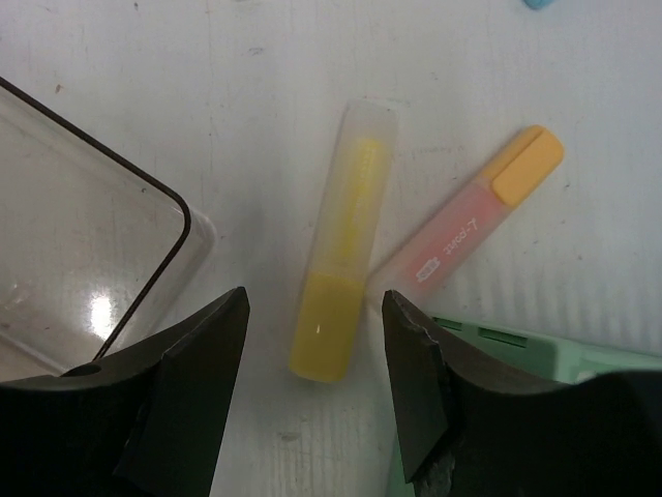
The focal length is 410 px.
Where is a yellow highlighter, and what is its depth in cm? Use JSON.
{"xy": [341, 269], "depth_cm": 17.0}
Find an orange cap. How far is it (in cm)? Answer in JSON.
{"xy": [529, 166], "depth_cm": 18.3}
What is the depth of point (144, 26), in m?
0.17
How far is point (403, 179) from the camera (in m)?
0.19
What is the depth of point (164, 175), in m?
0.17
